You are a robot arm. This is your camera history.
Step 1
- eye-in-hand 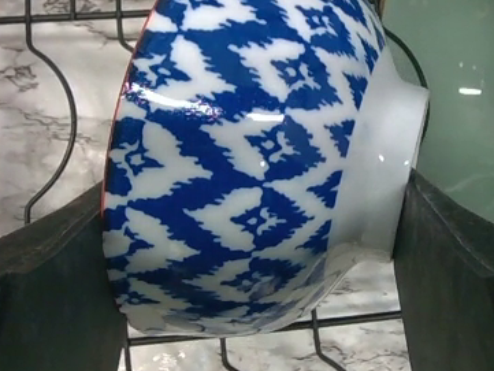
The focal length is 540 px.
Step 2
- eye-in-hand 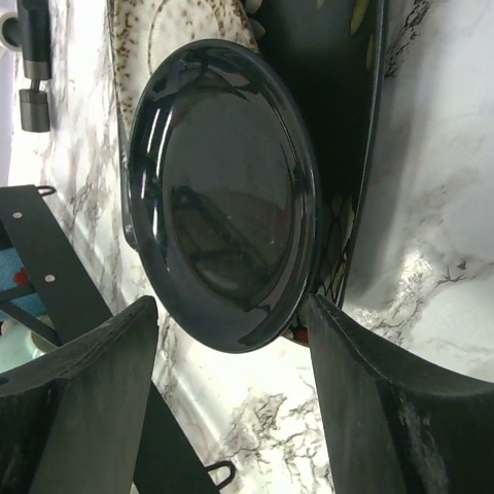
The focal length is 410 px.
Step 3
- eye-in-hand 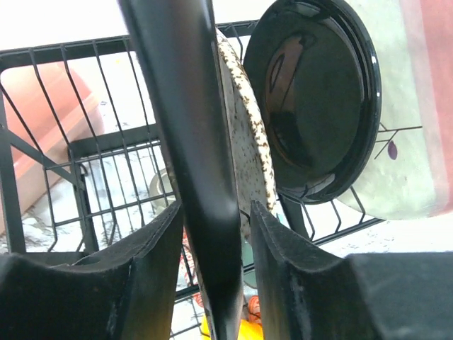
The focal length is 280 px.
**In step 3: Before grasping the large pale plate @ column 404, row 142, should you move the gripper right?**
yep

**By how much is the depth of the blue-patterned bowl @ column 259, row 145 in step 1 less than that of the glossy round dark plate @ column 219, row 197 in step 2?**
0.106 metres

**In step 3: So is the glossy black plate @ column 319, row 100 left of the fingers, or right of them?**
right

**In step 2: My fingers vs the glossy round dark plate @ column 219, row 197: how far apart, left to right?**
0.008 metres left

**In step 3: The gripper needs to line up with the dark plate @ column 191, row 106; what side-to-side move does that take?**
0.006 metres left

